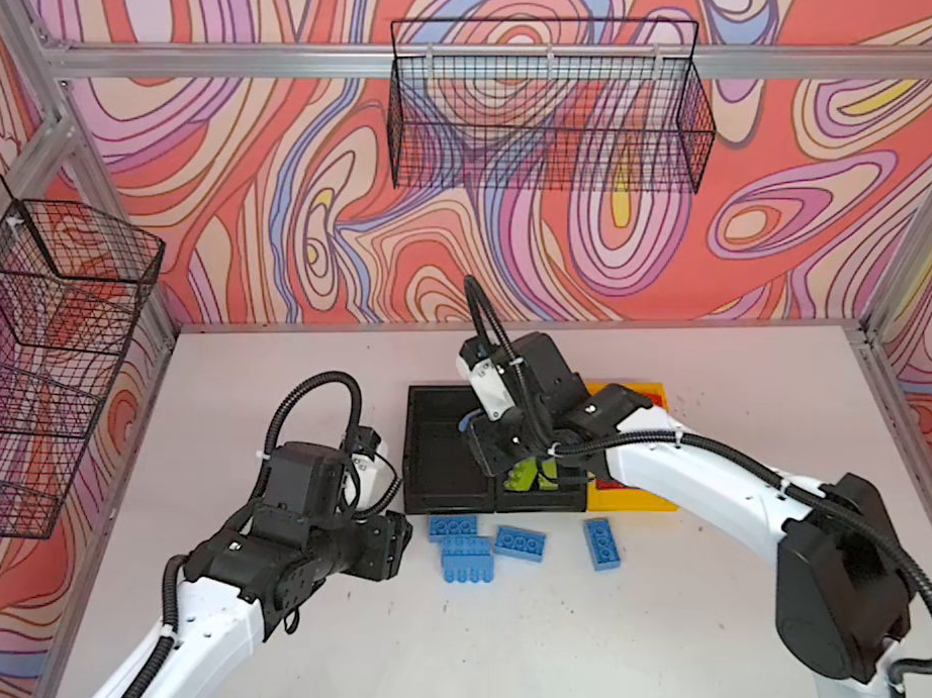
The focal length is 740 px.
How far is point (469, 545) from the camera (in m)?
0.96
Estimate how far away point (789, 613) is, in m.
0.55
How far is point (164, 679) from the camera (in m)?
0.48
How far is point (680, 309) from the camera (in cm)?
128.3
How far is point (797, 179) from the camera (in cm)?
107.6
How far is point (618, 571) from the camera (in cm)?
95.5
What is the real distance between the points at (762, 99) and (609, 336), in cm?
44.1
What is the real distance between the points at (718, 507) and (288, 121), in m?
0.78
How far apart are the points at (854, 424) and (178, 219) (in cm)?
107.9
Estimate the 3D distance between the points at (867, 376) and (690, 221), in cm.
39.0
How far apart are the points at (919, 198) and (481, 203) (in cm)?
65.5
